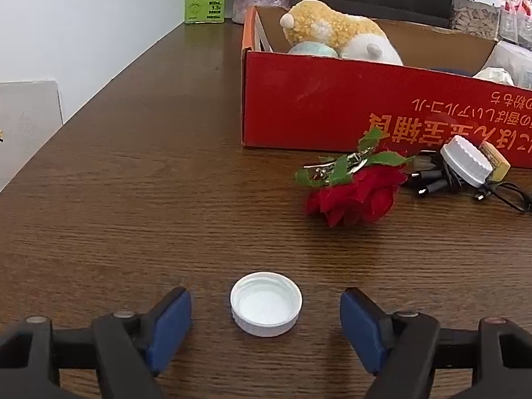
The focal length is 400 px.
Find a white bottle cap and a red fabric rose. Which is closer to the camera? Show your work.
White bottle cap: pixel (264, 299), depth: about 16.7 cm
Red fabric rose: pixel (366, 199), depth: about 19.1 cm
Comparison: 16.7 < 19.1
Answer: white bottle cap
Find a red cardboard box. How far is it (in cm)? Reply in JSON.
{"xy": [300, 102], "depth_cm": 26.1}
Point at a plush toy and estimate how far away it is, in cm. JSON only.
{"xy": [354, 36], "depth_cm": 33.4}
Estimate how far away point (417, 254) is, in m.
0.204
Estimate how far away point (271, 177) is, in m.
0.257
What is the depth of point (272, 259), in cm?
19.6
